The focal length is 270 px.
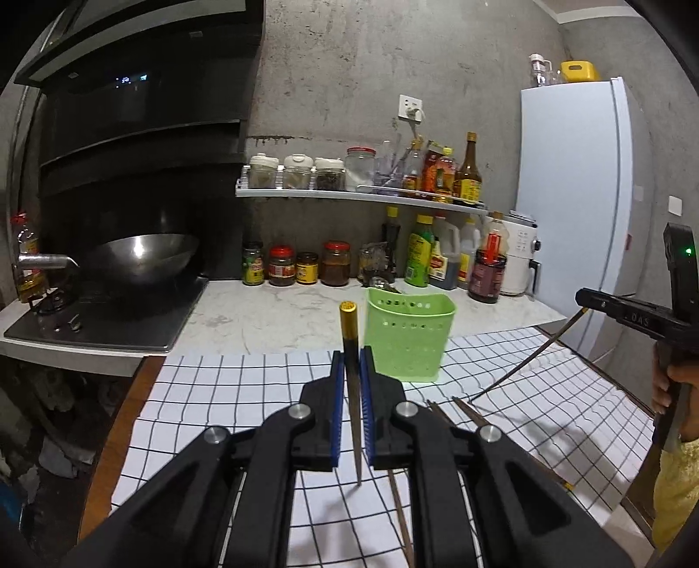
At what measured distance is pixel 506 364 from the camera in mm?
470

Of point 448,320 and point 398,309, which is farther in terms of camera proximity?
point 398,309

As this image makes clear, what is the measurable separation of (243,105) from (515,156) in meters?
1.065

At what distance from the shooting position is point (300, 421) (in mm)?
74

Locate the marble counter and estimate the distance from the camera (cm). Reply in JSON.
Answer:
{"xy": [271, 319], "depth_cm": 60.3}

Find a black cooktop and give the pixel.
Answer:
(105, 319)

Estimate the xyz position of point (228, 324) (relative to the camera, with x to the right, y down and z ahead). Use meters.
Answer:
(-0.269, 0.068, 0.558)

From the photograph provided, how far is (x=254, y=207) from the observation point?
29.73 inches

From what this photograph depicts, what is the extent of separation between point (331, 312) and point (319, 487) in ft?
1.512

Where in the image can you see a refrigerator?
(577,197)

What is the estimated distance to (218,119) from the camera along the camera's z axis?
0.574 meters

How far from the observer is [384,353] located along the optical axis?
41.3 centimetres

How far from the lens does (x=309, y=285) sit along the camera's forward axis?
82.1 centimetres

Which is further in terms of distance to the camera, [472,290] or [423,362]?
[472,290]

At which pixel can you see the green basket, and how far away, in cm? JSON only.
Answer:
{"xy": [409, 334], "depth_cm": 39.8}

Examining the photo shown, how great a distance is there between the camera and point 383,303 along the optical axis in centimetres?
46.6

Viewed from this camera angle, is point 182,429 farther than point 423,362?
No

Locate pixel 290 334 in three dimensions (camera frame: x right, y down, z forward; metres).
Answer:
(-0.123, 0.084, 0.550)

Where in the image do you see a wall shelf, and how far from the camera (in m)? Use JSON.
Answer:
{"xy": [358, 197], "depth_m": 0.699}

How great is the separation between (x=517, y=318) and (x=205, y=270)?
38.70 inches

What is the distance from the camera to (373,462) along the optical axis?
0.066 metres

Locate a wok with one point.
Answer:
(142, 258)

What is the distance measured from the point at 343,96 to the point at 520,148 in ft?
2.635
